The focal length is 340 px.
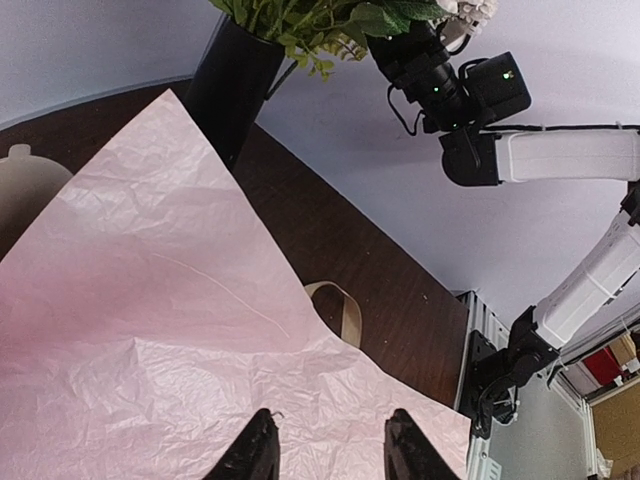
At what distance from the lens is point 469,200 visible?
56.1cm

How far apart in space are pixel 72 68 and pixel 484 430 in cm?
79.7

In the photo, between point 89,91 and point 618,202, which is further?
point 618,202

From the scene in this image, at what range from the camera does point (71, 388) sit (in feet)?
0.64

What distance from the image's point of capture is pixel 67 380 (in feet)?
0.64

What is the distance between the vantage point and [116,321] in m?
0.20

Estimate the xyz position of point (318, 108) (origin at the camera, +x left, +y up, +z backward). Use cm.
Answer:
(1.8, 26.2, -58.5)

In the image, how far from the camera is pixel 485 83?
0.30 m

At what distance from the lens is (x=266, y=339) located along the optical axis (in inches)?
11.95

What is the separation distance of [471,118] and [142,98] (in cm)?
49.9

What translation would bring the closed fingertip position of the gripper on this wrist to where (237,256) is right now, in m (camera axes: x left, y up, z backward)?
(0.061, 0.049, -0.121)

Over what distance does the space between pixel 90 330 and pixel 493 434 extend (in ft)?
1.73

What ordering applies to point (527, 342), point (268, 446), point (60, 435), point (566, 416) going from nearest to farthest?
point (268, 446) < point (60, 435) < point (527, 342) < point (566, 416)

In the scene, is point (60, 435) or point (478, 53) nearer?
point (60, 435)

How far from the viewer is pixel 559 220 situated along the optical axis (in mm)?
506

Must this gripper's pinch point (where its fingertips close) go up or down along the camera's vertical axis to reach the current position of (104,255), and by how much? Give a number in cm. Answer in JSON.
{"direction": "up", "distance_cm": 5.0}

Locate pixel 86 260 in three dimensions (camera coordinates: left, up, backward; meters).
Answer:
(0.126, -0.005, -0.144)

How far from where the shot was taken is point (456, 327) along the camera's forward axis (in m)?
0.54

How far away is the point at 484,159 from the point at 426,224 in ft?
0.95

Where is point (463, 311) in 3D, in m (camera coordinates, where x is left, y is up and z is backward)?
(-0.251, -0.114, -0.583)

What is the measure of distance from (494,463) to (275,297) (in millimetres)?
415

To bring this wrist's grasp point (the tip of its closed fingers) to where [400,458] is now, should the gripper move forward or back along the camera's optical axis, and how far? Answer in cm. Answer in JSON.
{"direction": "back", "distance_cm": 2.3}

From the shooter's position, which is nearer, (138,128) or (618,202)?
(138,128)

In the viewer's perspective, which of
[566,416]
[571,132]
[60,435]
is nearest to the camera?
[60,435]

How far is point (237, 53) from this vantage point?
0.913 ft

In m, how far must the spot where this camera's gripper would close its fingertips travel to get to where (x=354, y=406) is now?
0.27

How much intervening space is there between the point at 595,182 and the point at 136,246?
642 mm
